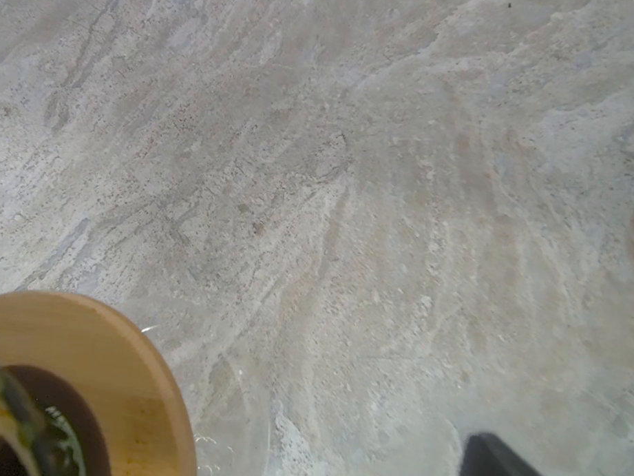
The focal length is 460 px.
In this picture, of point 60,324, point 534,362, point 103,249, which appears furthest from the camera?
point 103,249

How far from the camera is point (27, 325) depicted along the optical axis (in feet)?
0.420

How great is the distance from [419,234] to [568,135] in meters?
0.085

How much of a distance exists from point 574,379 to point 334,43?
0.636ft

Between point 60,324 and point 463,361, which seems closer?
point 60,324

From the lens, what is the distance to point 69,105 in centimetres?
26.8

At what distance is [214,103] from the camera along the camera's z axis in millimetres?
261

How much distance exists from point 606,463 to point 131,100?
0.292 metres

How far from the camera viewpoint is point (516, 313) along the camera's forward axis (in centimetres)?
23.8

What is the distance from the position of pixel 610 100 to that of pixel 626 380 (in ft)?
0.401

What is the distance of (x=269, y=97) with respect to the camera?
25.9cm

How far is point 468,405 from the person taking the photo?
235 mm

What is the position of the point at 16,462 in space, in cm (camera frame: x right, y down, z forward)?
(-5.3, 3.7, 7.8)

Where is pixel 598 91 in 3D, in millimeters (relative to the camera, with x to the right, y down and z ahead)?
(136, -69, 247)

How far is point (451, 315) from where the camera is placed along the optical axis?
240mm

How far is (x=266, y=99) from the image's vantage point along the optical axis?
0.259 metres

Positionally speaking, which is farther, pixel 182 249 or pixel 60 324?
pixel 182 249

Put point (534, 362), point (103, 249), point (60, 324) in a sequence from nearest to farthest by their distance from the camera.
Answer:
point (60, 324) → point (534, 362) → point (103, 249)

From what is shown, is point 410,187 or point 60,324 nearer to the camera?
point 60,324

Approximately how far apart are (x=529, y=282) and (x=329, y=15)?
0.168 metres

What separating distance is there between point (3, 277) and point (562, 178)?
0.311 meters

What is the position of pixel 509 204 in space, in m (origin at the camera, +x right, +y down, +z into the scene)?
(0.091, -0.016, 0.244)

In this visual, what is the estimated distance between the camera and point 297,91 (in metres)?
0.258
